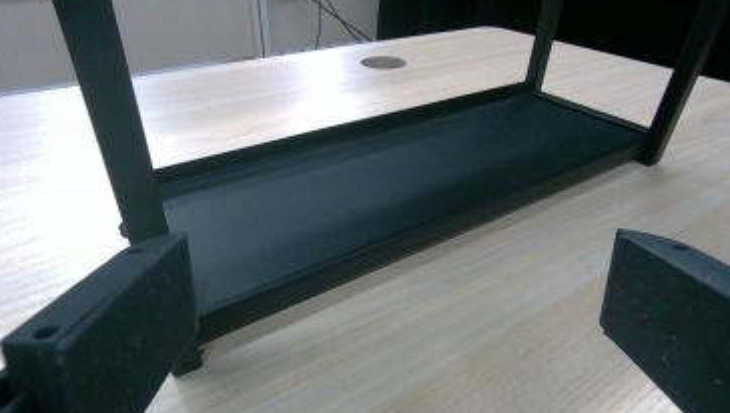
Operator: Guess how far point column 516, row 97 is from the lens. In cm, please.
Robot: approx. 35.3 cm
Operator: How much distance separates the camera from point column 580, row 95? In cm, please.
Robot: approx. 40.4 cm
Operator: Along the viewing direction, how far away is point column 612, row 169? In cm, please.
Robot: approx. 27.4 cm
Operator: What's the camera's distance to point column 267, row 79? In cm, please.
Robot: approx. 40.1 cm
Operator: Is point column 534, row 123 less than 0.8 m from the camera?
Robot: yes
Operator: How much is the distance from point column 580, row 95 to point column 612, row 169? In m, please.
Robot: approx. 0.159 m
